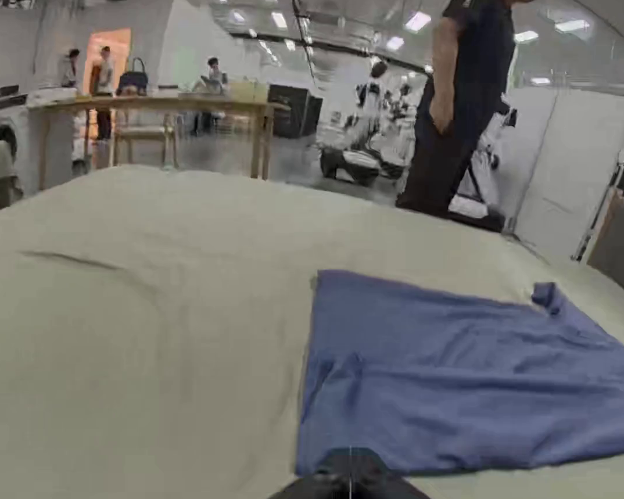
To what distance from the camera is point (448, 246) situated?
82.7 centimetres

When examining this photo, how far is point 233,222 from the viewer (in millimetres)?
707

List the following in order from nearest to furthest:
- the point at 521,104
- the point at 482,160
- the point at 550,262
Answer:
1. the point at 550,262
2. the point at 482,160
3. the point at 521,104

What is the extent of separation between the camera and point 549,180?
273.3 cm

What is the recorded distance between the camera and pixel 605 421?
0.857 ft

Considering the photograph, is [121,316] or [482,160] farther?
[482,160]

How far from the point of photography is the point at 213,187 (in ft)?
3.214

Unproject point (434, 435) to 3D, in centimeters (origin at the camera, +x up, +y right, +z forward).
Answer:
(-16.4, 10.8, 24.7)

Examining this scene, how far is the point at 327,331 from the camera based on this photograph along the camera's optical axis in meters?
0.384

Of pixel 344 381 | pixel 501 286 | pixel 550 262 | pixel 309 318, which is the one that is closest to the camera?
pixel 344 381

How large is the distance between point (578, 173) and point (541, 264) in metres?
2.373

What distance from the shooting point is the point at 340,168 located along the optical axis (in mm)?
3850

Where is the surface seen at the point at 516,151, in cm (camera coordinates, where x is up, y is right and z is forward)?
(123.9, 230.2, 327.2)

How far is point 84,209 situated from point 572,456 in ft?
3.265

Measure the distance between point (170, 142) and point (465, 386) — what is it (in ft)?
10.702

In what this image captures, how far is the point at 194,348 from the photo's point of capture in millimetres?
330

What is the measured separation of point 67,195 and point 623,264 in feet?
6.161

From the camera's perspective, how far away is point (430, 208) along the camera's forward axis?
1284 mm

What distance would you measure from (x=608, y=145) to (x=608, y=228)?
184.1 cm

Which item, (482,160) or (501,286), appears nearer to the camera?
(501,286)

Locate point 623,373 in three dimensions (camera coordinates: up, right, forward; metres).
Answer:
(-0.191, 0.537, 0.366)

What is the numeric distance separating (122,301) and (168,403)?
19.0 cm

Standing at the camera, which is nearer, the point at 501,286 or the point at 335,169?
the point at 501,286
